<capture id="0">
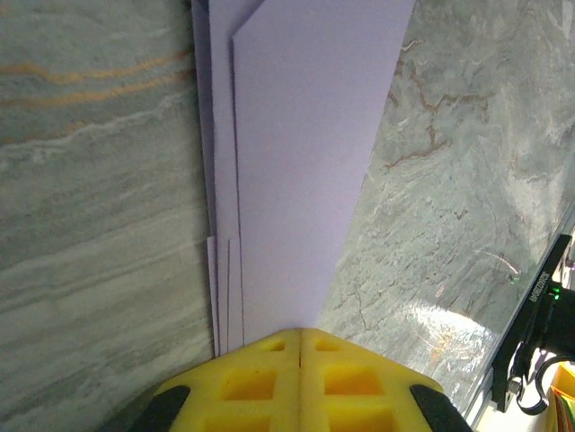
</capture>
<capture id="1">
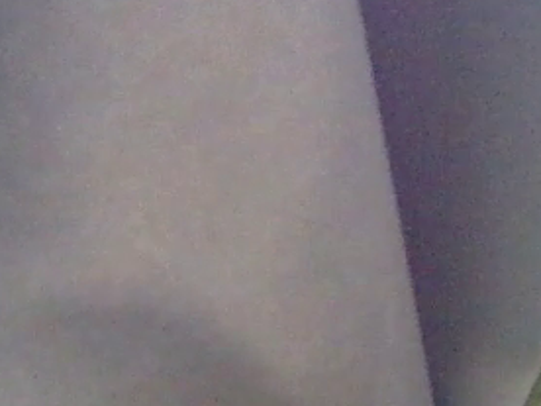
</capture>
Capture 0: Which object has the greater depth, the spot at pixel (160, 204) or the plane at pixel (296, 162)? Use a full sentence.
Of the spot at pixel (160, 204) and the plane at pixel (296, 162), the more remote from the camera is the plane at pixel (296, 162).
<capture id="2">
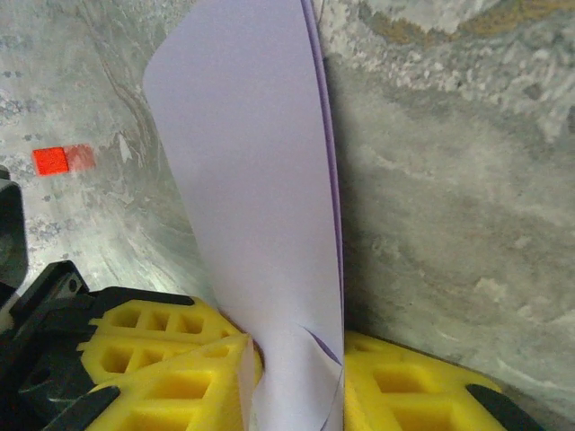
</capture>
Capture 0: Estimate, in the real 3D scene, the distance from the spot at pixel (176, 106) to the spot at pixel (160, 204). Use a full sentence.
The spot at pixel (176, 106) and the spot at pixel (160, 204) are 0.7 in apart.
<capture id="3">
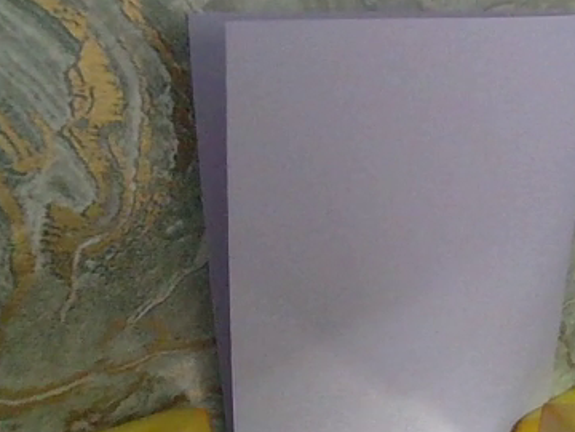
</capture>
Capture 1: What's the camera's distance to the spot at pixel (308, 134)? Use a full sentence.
The depth of the spot at pixel (308, 134) is 2.5 in.
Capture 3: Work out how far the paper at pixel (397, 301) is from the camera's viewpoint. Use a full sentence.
The distance from the camera to the paper at pixel (397, 301) is 4.5 in.
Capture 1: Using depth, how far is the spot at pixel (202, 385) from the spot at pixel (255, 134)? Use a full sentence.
As the crow flies, the spot at pixel (202, 385) to the spot at pixel (255, 134) is 0.9 in.
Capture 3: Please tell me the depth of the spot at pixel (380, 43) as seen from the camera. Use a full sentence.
The distance between the lens and the spot at pixel (380, 43) is 3.8 in.
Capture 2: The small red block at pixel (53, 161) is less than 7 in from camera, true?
no
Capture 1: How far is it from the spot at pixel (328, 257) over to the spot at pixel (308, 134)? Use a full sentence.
The estimated distance from the spot at pixel (308, 134) to the spot at pixel (328, 257) is 0.4 in.
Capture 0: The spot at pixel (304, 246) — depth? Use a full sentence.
The camera is separated from the spot at pixel (304, 246) by 3.5 in.
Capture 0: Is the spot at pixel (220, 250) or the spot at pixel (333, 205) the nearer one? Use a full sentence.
Comparing the spot at pixel (220, 250) and the spot at pixel (333, 205), the smaller distance from the camera belongs to the spot at pixel (220, 250).
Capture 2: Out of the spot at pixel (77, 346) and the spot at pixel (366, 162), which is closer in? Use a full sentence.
The nearer to the camera, of the spot at pixel (77, 346) and the spot at pixel (366, 162), is the spot at pixel (366, 162).
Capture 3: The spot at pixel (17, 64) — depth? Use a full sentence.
From where the picture was taken, the spot at pixel (17, 64) is about 2.8 in away.
